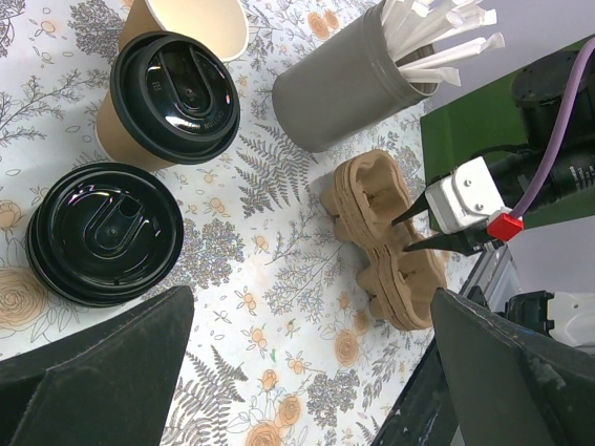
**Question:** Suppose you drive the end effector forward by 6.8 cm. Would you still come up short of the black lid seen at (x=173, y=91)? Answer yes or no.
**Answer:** yes

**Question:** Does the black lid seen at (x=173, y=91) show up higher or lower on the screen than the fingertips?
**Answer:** higher

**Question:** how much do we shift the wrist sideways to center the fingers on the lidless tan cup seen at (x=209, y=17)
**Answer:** left 9 cm

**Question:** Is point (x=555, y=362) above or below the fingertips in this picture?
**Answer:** below

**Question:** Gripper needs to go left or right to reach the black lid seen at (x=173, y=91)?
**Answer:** left

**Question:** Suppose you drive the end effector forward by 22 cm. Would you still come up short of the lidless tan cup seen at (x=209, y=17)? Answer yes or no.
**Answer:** yes

